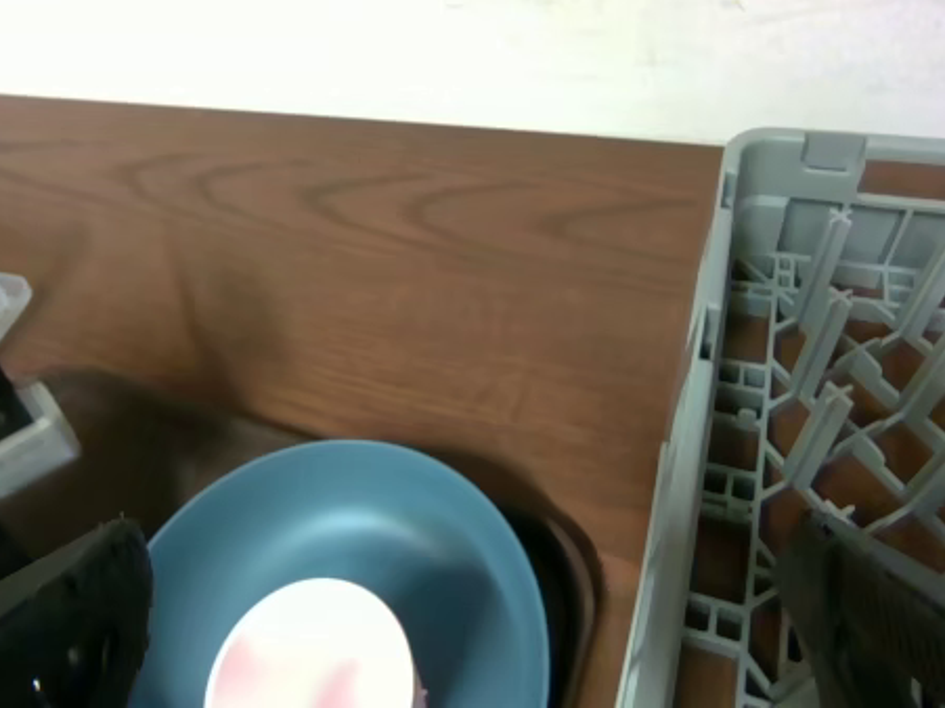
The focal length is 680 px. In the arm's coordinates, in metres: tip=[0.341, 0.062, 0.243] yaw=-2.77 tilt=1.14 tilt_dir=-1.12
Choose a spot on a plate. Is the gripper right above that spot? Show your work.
Plate: pixel (424, 531)
Where the gripper would land: below the image
Error right in the image ≈ -0.057 m
Error up in the image ≈ 0.109 m
Image right, in the arm's axes = (cos(yaw), sin(yaw)) = (cos(-2.77), sin(-2.77)) = (-0.932, -0.363)
Image up, in the arm's axes = (-sin(yaw), cos(yaw)) = (0.363, -0.932)
Move = error right × image right + error up × image up = -0.057 × (-0.932, -0.363) + 0.109 × (0.363, -0.932) = (0.093, -0.081) m
New position = tip + move = (0.341, 0.062) + (0.093, -0.081) = (0.434, -0.019) m
Distance to move = √(0.093² + (-0.081)²) = 0.123 m
Lined up (within 0.02 m)? 0.123 ≥ 0.02, so no
